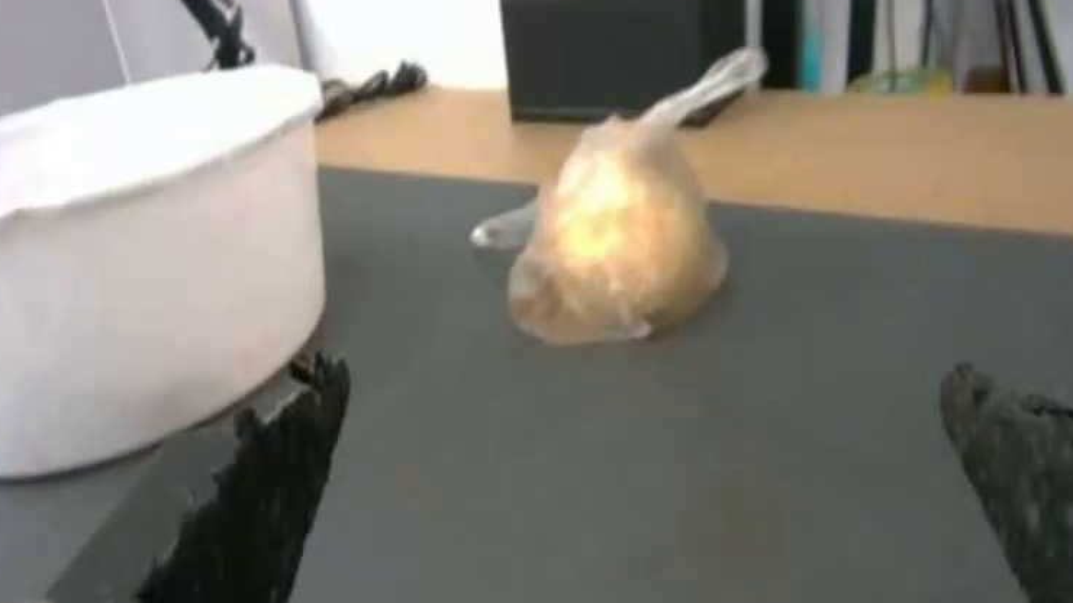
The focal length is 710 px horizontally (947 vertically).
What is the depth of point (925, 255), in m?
0.387
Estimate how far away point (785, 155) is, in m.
0.538
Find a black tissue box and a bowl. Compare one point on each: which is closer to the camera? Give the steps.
Black tissue box: pixel (624, 36), depth ≈ 61.5 cm
Bowl: pixel (102, 254), depth ≈ 27.2 cm
Comparison: 27.2 < 61.5
Closer to the camera: bowl
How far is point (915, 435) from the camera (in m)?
0.281
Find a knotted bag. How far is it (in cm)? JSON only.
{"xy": [619, 232], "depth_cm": 34.1}
